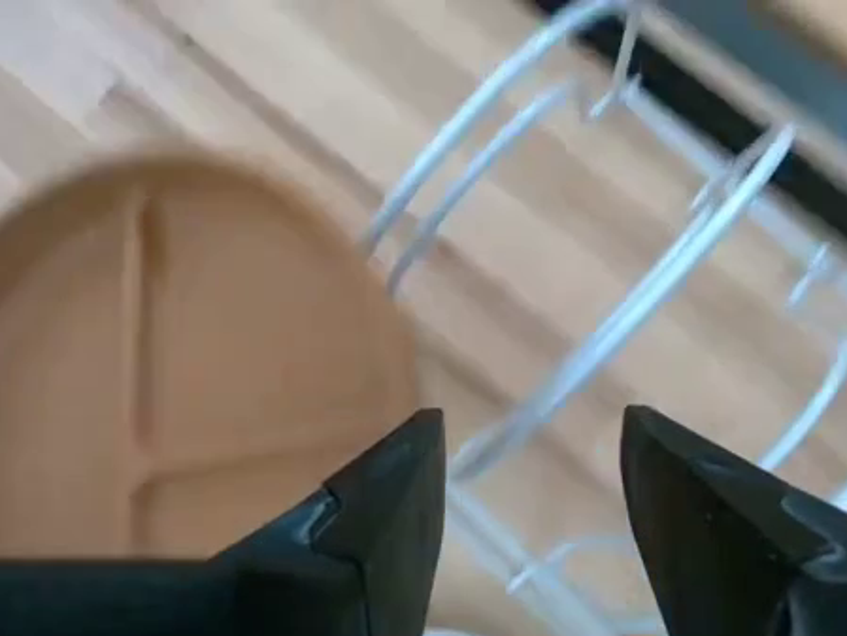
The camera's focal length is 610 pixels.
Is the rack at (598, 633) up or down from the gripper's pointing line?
down
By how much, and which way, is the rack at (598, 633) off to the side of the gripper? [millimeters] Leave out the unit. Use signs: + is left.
-59
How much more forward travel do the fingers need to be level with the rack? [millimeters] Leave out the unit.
163
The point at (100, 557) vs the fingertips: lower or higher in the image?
lower
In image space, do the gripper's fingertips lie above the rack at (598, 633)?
yes
